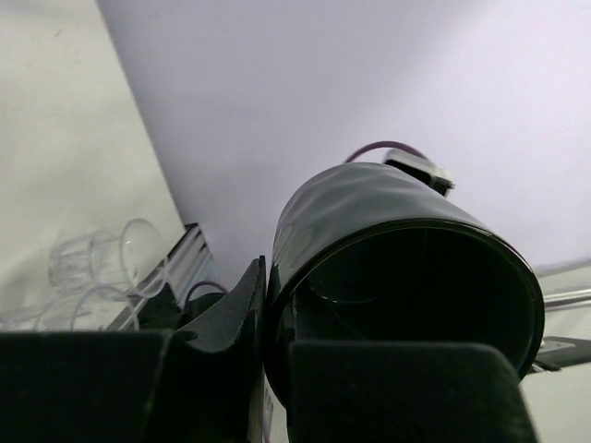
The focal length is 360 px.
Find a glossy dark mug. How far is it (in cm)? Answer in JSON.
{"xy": [409, 268], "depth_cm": 18.0}
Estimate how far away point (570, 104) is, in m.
0.608
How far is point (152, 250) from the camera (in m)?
0.559
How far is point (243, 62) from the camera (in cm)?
60.3
